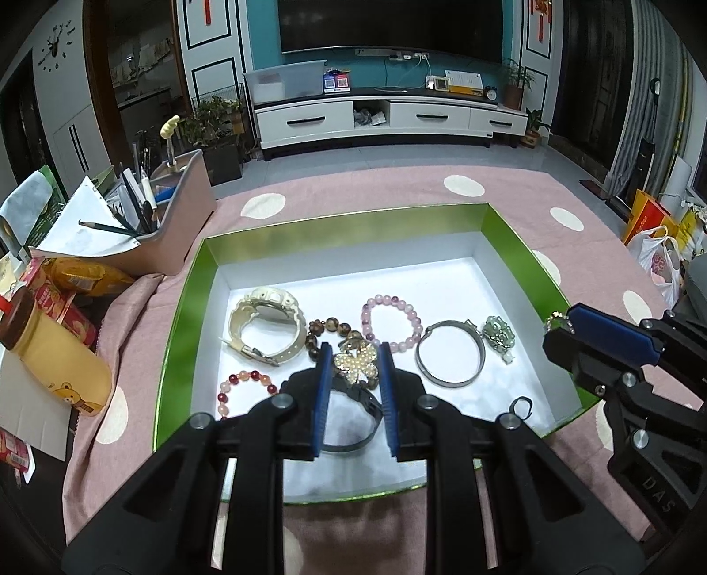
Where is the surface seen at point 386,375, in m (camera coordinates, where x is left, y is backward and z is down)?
(-0.012, -0.096, 0.035)

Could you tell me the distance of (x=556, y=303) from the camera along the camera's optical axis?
0.536ft

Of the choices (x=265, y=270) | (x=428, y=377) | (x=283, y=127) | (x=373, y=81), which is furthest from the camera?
(x=373, y=81)

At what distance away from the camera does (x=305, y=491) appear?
0.143m

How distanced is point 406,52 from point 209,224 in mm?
1965

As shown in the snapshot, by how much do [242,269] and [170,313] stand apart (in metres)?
0.108

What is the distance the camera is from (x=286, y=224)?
0.225 meters

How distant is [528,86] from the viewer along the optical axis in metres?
1.510

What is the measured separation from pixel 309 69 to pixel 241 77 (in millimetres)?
550

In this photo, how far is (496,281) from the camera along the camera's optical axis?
24.6 cm

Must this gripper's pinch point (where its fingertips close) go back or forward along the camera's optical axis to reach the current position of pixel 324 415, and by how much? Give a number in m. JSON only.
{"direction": "back", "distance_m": 0.047}

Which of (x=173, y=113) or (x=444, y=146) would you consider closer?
(x=444, y=146)

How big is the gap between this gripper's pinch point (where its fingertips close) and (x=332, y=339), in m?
0.102

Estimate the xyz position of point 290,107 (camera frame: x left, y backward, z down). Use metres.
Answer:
(0.385, -1.375, -1.047)

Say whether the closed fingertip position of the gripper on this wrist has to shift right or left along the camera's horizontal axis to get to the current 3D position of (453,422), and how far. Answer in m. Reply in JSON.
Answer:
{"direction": "right", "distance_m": 0.030}

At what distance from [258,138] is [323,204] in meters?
1.541

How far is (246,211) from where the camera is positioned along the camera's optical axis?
0.378 meters

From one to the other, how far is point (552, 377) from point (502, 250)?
12.7cm

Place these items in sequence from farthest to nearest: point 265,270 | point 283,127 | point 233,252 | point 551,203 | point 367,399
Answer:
point 283,127 → point 551,203 → point 265,270 → point 233,252 → point 367,399

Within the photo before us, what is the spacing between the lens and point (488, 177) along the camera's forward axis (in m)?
0.440

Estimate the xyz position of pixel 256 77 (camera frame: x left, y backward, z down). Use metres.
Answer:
(0.578, -1.205, -1.210)

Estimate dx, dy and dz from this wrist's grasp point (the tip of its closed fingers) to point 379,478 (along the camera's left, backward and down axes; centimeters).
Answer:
(-1.8, -1.8, 10.0)

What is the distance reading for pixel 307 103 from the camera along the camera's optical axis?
1.373 meters

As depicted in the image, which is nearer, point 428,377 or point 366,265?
point 428,377

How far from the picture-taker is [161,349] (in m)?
0.221

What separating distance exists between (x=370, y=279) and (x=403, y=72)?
6.631 ft

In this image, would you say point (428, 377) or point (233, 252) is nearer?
point (428, 377)
